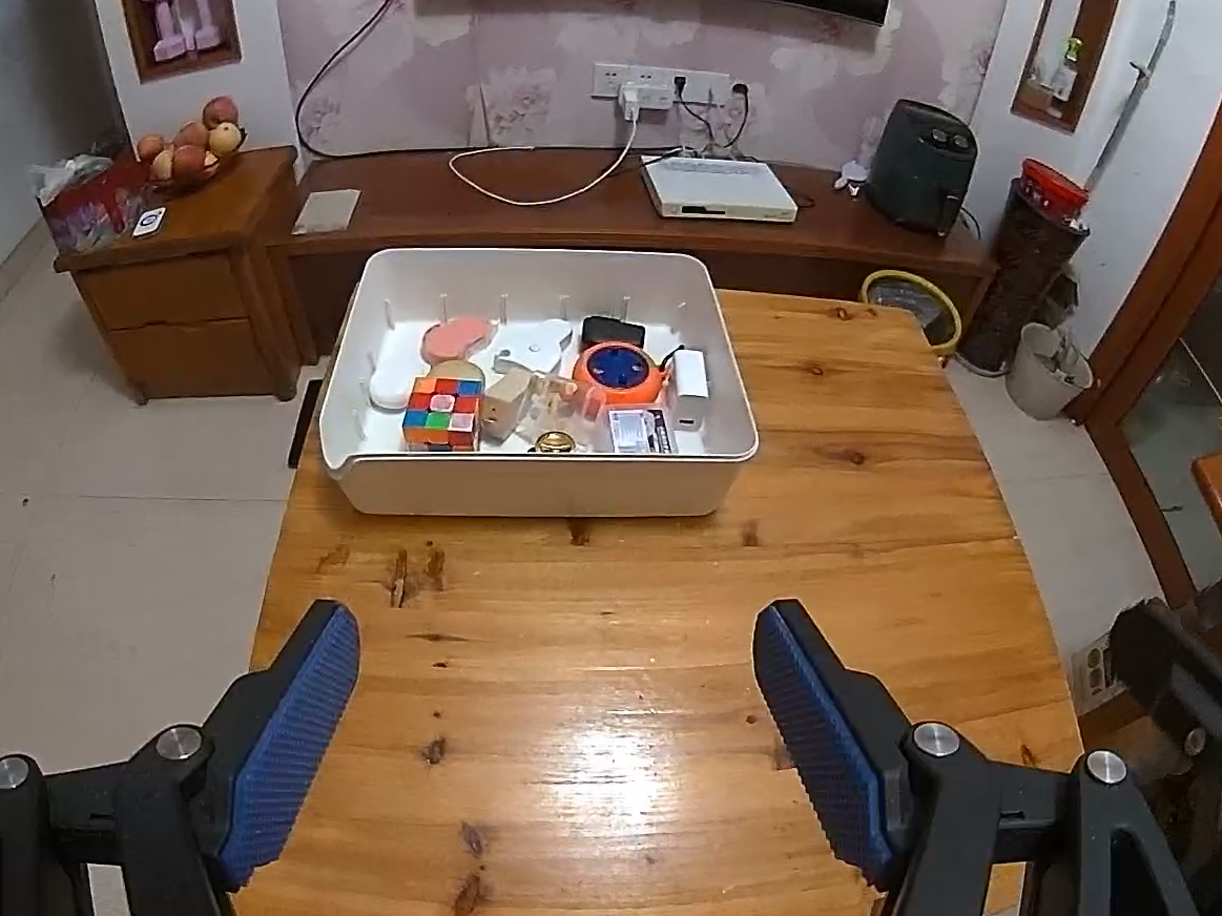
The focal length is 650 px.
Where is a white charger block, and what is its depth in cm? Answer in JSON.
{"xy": [685, 380], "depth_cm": 52.3}
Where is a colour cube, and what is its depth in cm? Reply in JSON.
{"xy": [440, 418], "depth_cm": 47.2}
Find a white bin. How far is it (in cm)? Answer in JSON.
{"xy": [405, 290], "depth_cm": 58.7}
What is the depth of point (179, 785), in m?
0.064
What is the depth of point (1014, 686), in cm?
39.2
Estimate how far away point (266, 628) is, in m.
0.416
